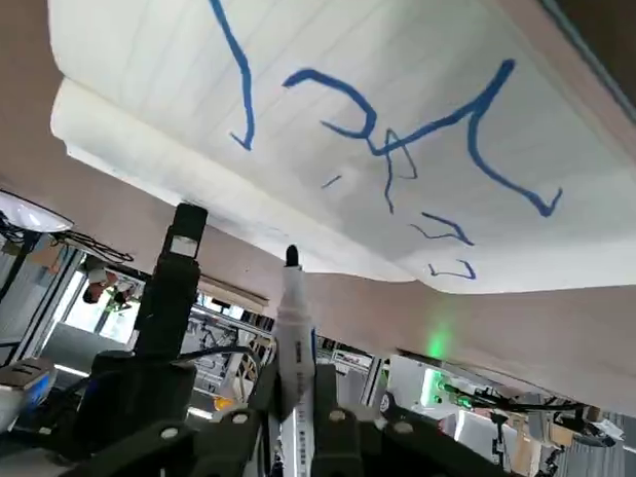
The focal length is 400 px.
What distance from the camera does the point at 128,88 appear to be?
14.5 cm

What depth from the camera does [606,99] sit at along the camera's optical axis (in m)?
0.086

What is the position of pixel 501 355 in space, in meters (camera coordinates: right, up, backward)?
(0.226, -0.143, -0.483)

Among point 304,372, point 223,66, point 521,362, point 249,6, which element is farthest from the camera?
point 521,362

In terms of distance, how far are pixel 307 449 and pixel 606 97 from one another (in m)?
0.137

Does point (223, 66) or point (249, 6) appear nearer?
point (249, 6)

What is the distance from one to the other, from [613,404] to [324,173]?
0.588m

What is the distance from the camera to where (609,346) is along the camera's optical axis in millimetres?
278

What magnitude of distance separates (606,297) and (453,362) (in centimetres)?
62.3

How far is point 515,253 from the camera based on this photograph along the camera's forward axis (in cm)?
16.2

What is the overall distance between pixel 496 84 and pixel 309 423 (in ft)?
0.397

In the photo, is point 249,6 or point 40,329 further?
point 40,329

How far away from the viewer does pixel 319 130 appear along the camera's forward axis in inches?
5.08

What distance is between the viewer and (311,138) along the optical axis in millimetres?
134

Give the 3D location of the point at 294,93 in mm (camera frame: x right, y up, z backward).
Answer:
(-7, 42, -116)

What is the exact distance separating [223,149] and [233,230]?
166 mm

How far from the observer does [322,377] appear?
0.439ft

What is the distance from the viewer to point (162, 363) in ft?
0.865

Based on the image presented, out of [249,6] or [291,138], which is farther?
[291,138]

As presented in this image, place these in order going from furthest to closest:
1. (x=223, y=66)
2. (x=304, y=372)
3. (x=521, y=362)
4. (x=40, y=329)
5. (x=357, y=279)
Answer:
(x=40, y=329) > (x=521, y=362) > (x=357, y=279) > (x=304, y=372) > (x=223, y=66)

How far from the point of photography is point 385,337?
75.6cm

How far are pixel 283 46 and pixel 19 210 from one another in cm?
70.8

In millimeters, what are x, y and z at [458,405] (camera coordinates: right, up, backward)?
(291, -346, -813)
